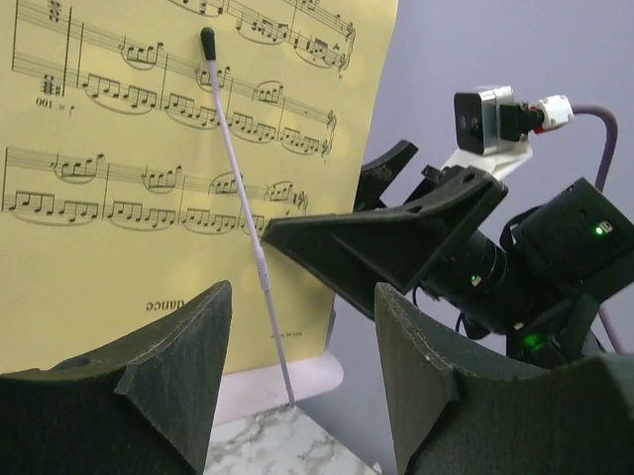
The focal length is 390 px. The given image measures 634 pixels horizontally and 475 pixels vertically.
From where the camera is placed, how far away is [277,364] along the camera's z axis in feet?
0.81

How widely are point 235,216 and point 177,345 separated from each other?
0.392ft

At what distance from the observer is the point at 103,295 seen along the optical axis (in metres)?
0.17

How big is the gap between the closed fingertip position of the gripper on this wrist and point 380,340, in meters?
0.04

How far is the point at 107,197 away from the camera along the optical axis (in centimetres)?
16.2

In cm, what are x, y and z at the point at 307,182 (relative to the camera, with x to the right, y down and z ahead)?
(-0.7, -3.5, 23.0)

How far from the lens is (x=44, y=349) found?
0.521 ft

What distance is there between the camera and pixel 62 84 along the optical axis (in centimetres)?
14.3

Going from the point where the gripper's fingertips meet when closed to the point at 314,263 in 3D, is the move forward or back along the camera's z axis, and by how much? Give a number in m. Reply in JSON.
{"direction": "forward", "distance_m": 0.070}

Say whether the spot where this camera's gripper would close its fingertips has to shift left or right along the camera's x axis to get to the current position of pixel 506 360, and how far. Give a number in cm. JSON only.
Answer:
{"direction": "right", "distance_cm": 4.3}

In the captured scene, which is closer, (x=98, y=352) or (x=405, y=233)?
(x=98, y=352)

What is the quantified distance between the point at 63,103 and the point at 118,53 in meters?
0.03

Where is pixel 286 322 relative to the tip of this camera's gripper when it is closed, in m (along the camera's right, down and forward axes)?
(-0.014, 0.031, 0.094)

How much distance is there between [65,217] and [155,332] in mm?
91

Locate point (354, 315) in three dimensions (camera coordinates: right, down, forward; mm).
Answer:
(63, 137, 729)

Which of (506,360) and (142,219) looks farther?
(142,219)

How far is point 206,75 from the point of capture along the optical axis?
0.18m

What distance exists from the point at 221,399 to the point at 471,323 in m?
0.20

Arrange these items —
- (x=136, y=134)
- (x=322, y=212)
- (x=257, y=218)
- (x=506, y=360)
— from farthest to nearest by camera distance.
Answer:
(x=322, y=212) > (x=257, y=218) > (x=136, y=134) > (x=506, y=360)

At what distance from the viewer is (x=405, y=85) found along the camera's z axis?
0.63m

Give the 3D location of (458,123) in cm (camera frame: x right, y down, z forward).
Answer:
(9.8, -8.5, 27.5)

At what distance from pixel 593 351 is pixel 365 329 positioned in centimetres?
47.0

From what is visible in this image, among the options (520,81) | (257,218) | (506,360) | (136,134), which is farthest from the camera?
(520,81)

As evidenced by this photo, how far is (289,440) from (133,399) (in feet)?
2.47

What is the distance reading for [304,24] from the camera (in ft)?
0.66

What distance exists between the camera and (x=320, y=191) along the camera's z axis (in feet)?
0.78

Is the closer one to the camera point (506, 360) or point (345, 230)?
point (506, 360)
